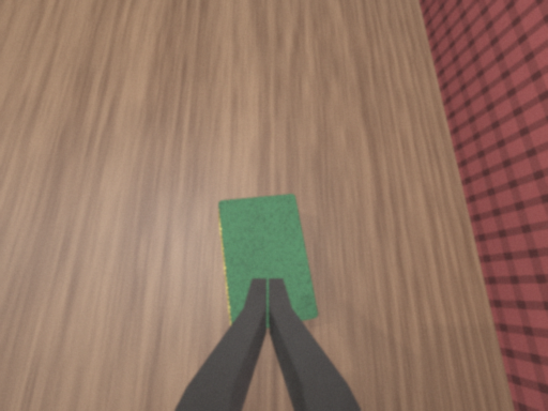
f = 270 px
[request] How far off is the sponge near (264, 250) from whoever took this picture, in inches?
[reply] 7.0 inches.
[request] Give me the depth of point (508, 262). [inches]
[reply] 20.0 inches.
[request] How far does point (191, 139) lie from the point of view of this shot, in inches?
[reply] 9.2 inches.
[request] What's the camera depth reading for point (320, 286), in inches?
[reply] 8.6 inches.
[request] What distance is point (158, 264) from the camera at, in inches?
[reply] 7.9 inches.
